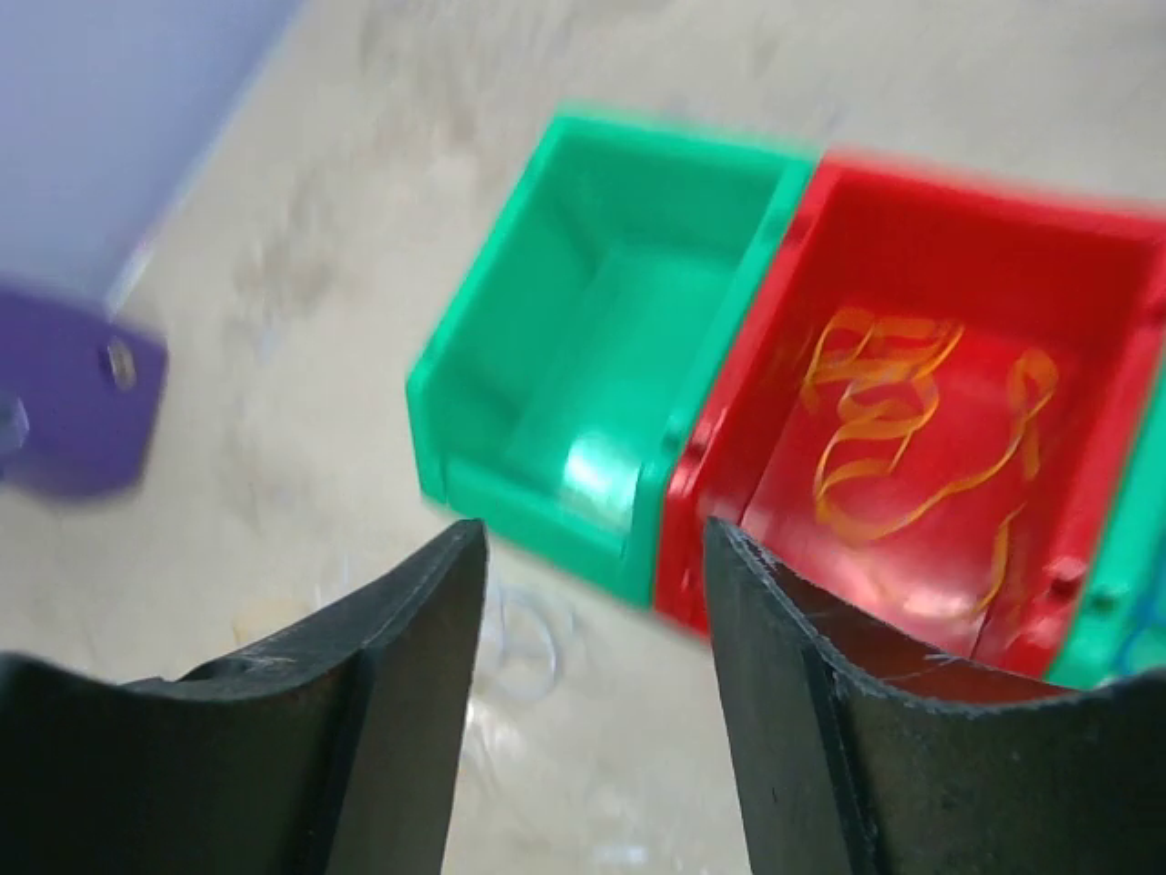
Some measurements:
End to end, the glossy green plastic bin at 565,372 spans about 180 millimeters.
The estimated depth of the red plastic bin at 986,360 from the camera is 293 millimeters.
